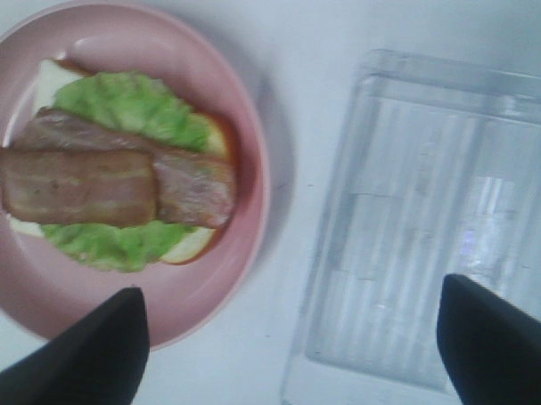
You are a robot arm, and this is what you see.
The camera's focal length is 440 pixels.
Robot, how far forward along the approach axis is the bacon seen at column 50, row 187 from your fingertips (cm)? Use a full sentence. The approach depth from the fingertips to the bacon seen at column 50, row 187 is about 13.6 centimeters.
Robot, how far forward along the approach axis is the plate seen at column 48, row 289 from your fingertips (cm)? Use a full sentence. The approach depth from the fingertips to the plate seen at column 48, row 289 is about 15.5 centimeters.
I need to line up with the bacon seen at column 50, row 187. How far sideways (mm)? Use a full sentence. Centering the tool tip on the bacon seen at column 50, row 187 calls for a sideways translation of 128 millimeters left.
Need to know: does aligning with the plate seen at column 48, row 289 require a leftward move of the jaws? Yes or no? Yes.
